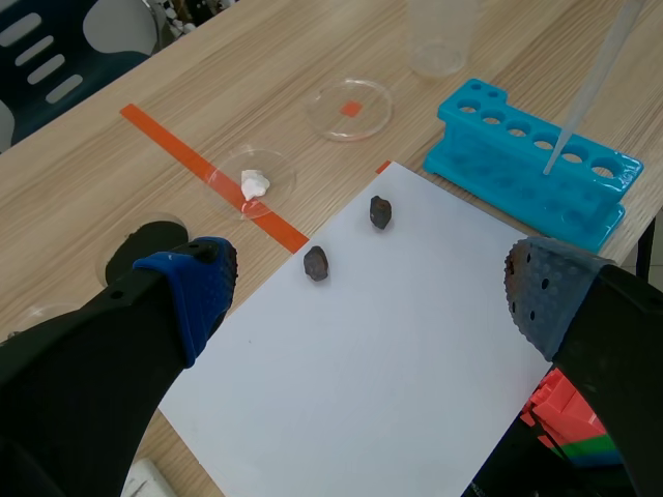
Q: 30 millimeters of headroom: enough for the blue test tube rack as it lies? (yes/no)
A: No.
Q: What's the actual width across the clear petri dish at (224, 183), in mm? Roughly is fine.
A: 87 millimeters.
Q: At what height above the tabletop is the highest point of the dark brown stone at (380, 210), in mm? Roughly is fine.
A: 23 millimeters.
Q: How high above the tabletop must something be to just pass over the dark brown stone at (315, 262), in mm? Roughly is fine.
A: 21 millimeters.
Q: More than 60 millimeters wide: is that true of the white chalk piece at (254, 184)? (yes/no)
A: No.
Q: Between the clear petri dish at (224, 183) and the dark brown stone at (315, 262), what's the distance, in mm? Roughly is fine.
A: 151 millimeters.
